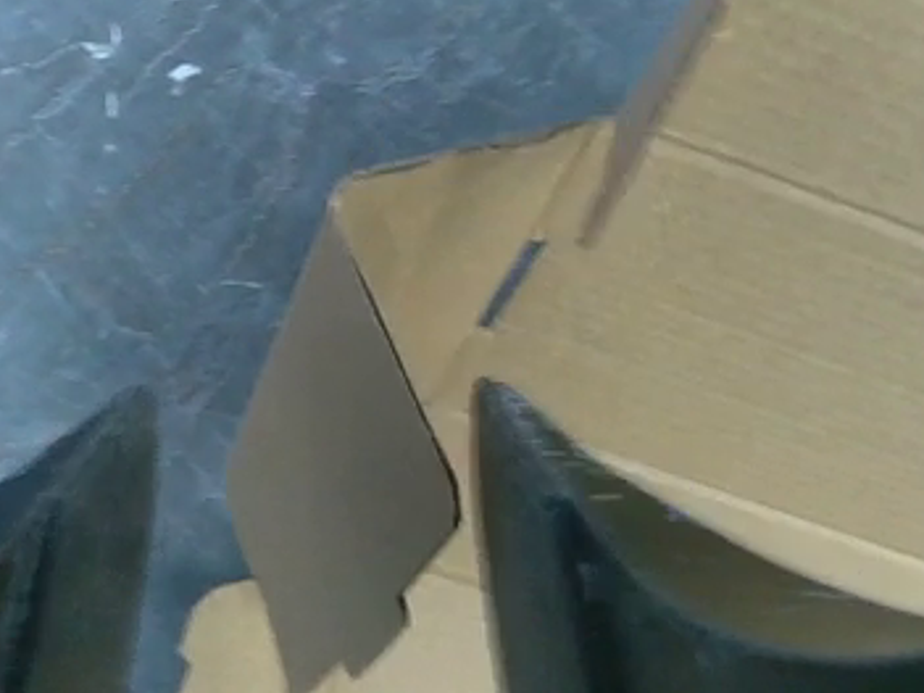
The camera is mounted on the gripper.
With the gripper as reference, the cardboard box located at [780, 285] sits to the right.
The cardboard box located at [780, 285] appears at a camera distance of 183 mm.
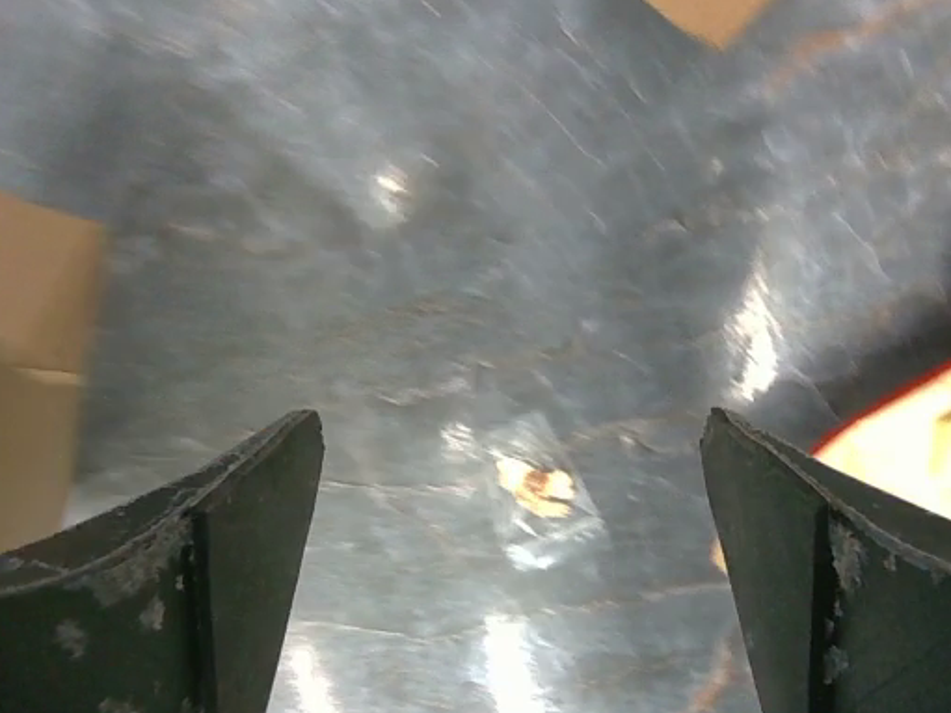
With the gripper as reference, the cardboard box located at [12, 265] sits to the left.
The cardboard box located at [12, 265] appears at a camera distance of 188 mm.
